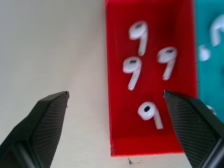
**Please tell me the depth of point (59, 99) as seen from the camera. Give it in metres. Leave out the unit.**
0.082

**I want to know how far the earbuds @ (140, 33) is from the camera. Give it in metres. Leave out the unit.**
0.155

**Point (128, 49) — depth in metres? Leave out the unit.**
0.169

